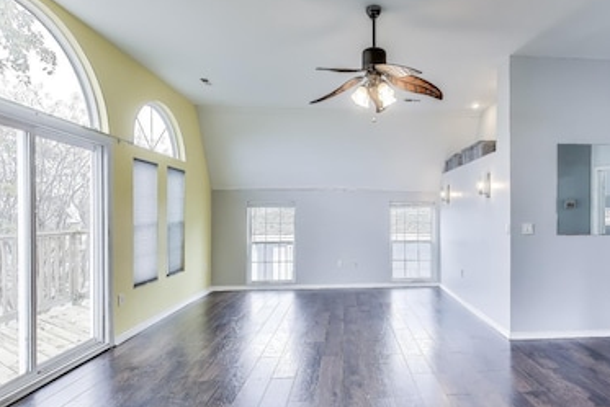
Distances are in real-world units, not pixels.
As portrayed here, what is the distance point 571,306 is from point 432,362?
1757mm

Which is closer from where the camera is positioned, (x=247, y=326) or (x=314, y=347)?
(x=314, y=347)

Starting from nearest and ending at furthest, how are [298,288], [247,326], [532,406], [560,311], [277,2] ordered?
[532,406] → [277,2] → [560,311] → [247,326] → [298,288]

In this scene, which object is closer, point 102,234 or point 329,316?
point 102,234

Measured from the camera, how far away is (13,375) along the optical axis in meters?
3.52

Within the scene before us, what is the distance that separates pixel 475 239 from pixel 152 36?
14.0 feet

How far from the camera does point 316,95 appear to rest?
5.82 meters

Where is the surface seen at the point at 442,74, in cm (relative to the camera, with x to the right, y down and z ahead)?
(161, -148, 474)

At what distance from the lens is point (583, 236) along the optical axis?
4.01 meters

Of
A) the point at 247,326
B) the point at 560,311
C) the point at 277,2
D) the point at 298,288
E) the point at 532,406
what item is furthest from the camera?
the point at 298,288

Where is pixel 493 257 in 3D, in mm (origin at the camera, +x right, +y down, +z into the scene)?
(2192, 630, 4592)

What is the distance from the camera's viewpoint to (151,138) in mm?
5765

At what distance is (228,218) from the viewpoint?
798cm

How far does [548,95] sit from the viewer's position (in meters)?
4.09

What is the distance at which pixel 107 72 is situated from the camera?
4.52 metres

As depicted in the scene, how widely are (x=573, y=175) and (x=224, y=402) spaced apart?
388 centimetres

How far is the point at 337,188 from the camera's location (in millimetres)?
7786

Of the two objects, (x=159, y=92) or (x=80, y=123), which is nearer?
(x=80, y=123)

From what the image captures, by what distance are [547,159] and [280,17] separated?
292 cm

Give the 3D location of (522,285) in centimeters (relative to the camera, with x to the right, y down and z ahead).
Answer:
(228, 86, 407)

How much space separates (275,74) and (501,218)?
3.02 m

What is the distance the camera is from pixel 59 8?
3822mm

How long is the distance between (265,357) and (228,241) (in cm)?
414
